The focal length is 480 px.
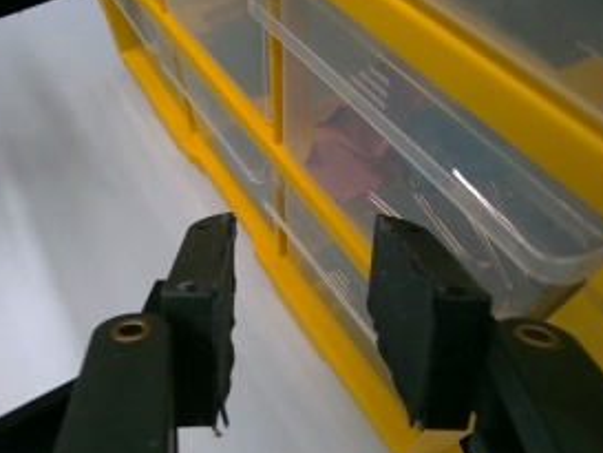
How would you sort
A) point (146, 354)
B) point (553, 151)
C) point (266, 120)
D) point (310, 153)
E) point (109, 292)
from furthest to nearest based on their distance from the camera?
point (109, 292)
point (266, 120)
point (310, 153)
point (553, 151)
point (146, 354)

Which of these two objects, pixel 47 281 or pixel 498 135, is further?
pixel 47 281

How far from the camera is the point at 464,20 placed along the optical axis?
0.09m

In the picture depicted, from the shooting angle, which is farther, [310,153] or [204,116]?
[204,116]

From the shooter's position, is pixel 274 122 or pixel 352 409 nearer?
pixel 274 122

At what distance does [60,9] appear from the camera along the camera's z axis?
47.3cm

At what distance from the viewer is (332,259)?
213 millimetres

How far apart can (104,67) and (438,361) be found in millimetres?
431

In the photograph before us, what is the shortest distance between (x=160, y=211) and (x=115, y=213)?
0.03 metres

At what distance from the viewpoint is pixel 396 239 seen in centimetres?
9.4

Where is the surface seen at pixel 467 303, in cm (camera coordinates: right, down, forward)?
(2.5, 1.2, 7.5)

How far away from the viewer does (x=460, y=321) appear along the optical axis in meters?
0.08

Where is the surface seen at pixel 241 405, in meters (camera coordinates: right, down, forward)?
(-0.033, 0.098, 0.260)

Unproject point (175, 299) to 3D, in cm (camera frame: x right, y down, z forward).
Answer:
(-2.0, 1.1, 7.3)

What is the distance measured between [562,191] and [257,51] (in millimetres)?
138

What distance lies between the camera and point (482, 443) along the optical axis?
0.248 feet

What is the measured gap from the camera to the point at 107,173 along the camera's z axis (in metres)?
0.35

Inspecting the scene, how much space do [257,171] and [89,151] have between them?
0.20 meters

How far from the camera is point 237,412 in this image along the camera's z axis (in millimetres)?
258

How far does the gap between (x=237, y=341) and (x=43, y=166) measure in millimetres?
213

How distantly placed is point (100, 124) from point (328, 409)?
0.28m

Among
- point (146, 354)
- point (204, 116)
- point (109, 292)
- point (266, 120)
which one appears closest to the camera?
point (146, 354)

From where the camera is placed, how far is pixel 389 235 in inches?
3.83
